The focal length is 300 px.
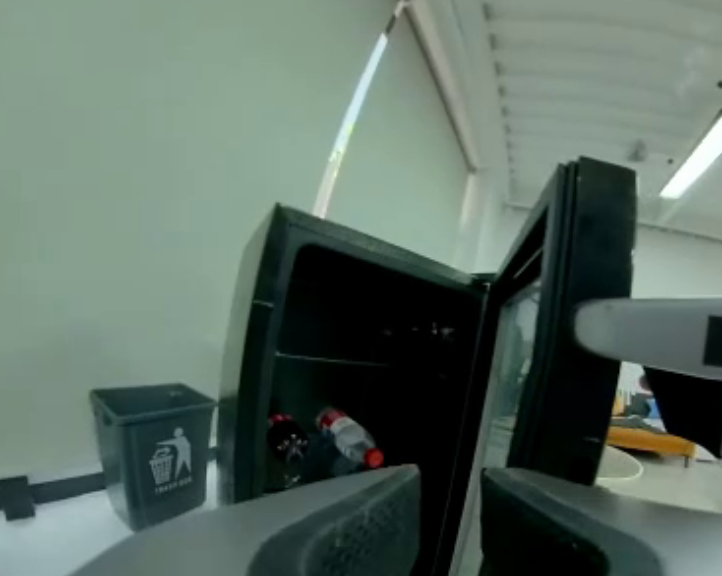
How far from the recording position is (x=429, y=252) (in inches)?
85.43

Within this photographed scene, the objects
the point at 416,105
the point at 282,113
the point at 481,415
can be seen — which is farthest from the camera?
the point at 416,105

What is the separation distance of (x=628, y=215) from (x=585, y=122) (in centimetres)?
282.6

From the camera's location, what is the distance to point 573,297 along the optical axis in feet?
0.38

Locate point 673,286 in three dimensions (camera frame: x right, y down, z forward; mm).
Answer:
(3549, -130, 2226)

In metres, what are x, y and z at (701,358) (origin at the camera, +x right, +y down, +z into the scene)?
(0.115, 0.022, 0.057)

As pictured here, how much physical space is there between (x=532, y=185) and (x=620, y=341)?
385.5 cm

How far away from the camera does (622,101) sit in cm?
149.5

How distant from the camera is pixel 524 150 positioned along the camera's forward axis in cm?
261.0

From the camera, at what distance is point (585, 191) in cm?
11.9

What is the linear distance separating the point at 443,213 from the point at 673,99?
2.02m

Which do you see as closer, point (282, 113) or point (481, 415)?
point (481, 415)

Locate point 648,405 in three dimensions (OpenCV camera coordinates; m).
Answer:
(2.990, 1.250, 2.037)

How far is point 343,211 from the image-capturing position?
1292 mm

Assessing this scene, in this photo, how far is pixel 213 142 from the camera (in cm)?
78.3

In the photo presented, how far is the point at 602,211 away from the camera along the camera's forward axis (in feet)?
0.38

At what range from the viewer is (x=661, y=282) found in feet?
7.60

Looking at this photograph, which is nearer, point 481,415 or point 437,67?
point 481,415

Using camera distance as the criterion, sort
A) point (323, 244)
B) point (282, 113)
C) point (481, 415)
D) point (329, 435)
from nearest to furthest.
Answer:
point (323, 244) < point (481, 415) < point (329, 435) < point (282, 113)

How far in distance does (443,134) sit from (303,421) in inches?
83.24

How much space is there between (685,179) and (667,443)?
2468mm

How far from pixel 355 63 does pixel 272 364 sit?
1308 mm

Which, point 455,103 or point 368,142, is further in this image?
point 455,103
